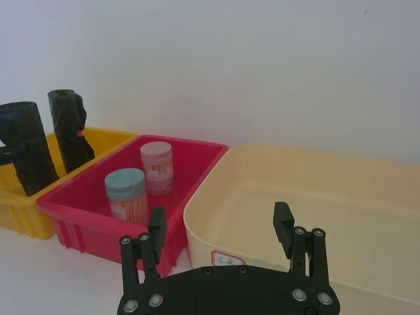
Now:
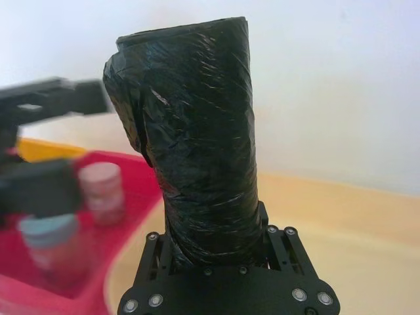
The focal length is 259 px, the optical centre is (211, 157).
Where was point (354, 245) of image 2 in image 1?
[379, 215]
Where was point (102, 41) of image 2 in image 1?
[153, 40]
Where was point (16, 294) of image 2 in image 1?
[113, 226]
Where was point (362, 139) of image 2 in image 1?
[386, 120]
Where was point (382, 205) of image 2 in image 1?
[405, 178]
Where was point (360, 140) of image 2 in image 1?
[384, 120]
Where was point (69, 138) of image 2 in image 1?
[118, 126]
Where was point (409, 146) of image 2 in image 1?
out of view
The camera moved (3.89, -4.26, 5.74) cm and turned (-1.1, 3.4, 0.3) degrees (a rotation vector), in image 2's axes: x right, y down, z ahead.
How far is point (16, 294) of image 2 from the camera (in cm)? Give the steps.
In image 1: (113, 226)
Lens distortion: small
Without the rotation = (113, 226) rotated by (1.1, -3.4, -0.3) degrees = (96, 223)
Shift in x = 96 - 16 = 80 px
Pixels from centre = 96 - 211 = -115 px
Depth = (focal length * move right - pixels from centre * move ahead) / shift = (259 * 3.89 - (-115) * 5.74) / 80 = (1007.51 - (-660.1)) / 80 = 1667.61 / 80 = 20.8 cm
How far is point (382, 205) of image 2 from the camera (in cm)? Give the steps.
In image 1: (405, 178)
Lens distortion: small
Without the rotation = (405, 178) rotated by (1.1, -3.4, -0.3) degrees = (382, 171)
Shift in y = 171 - 205 = -34 px
Pixels from centre = 171 - 157 = 14 px
Depth = (focal length * move down - pixels from centre * move ahead) / shift = (259 * (-4.26) - 14 * 5.74) / (-34) = (-1103.34 - 80.36) / (-34) = -1183.7 / (-34) = 34.8 cm
